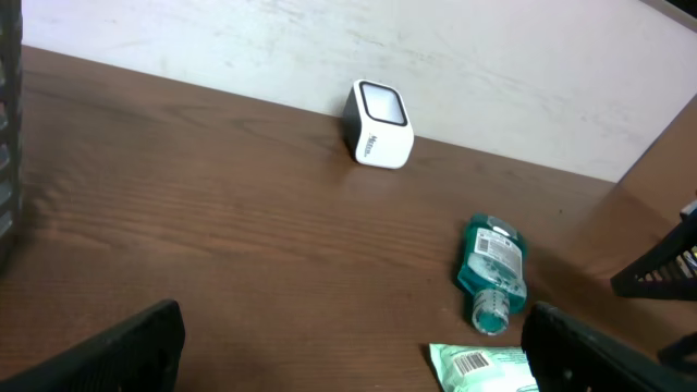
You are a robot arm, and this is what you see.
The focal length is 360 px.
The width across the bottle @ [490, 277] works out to 0.07 metres.
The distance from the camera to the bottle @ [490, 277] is 0.35 metres.
